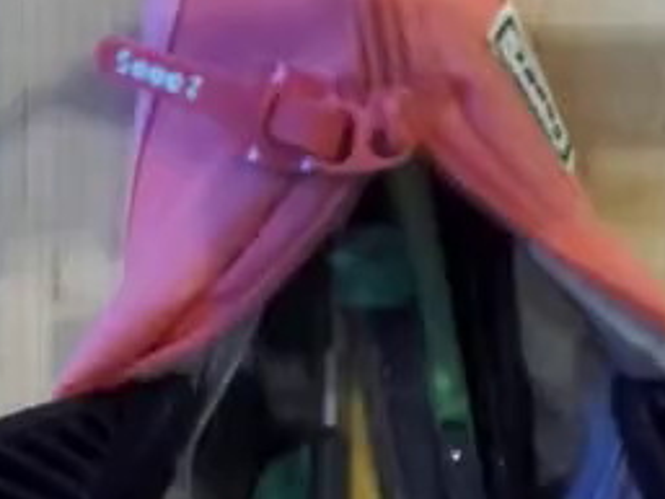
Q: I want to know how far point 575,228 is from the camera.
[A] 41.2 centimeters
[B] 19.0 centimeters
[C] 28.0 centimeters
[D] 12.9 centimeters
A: [B] 19.0 centimeters
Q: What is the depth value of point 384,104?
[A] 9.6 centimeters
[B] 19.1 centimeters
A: [B] 19.1 centimeters
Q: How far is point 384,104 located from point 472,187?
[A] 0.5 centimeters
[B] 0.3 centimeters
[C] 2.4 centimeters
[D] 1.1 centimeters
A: [C] 2.4 centimeters
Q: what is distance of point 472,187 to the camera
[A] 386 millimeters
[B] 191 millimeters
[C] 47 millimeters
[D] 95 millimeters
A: [B] 191 millimeters
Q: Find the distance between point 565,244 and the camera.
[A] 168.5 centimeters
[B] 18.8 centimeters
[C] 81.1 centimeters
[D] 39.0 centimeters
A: [B] 18.8 centimeters
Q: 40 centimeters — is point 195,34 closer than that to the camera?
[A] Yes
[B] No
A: [A] Yes
